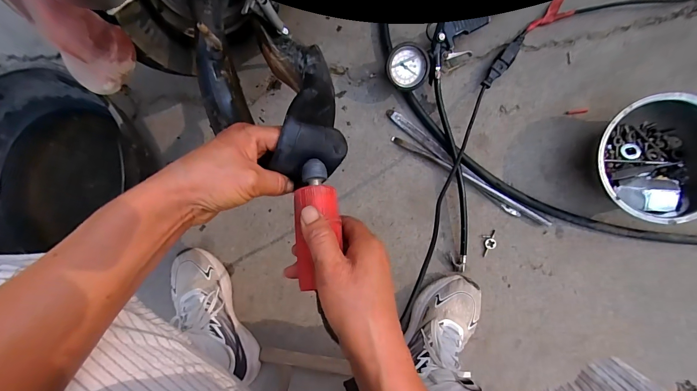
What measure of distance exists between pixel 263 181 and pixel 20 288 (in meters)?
0.17

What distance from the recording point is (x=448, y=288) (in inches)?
20.72

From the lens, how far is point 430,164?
22.60 inches

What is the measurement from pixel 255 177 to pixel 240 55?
44.3cm

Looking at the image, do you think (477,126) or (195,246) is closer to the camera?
(477,126)

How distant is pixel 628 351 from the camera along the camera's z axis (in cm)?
52.9

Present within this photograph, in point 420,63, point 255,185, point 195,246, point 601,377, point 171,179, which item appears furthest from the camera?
point 195,246

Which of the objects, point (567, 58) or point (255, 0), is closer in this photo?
point (255, 0)

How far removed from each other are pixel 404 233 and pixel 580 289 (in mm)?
311

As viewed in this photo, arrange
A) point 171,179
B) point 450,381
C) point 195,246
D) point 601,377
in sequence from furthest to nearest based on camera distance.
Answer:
point 195,246, point 450,381, point 601,377, point 171,179

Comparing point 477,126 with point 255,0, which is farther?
point 477,126

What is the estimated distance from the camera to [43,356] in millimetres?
204

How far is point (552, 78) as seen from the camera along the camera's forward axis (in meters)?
0.55

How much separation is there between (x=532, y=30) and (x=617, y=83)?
16.3 centimetres

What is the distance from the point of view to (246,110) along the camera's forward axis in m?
0.38

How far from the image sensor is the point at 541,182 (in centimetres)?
55.1

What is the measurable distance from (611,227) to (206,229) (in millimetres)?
715

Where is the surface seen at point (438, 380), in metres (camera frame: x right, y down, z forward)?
(0.127, 0.261, 0.450)

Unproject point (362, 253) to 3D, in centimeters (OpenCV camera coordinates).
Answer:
(1.1, 4.6, 24.9)

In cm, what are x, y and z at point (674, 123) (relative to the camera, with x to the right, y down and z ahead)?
(49.9, -11.1, 48.7)

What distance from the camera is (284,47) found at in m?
0.44

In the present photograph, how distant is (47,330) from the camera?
203 millimetres

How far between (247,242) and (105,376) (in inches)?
13.49
